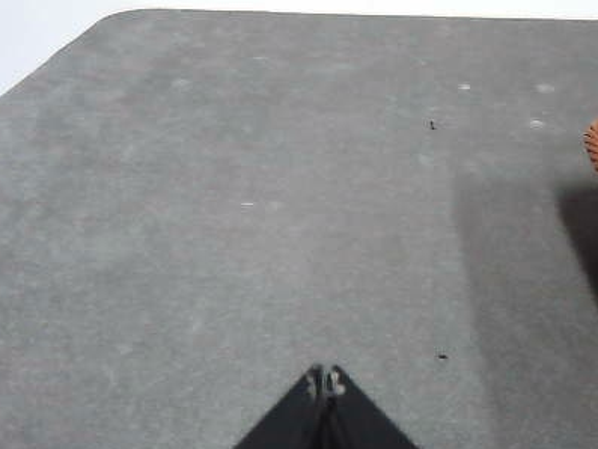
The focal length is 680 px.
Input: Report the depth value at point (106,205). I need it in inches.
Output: 15.9 in
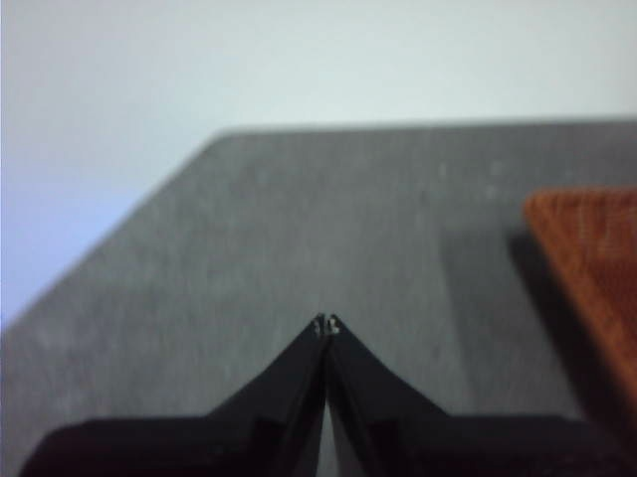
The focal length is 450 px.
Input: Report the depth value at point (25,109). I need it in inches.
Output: 30.1 in
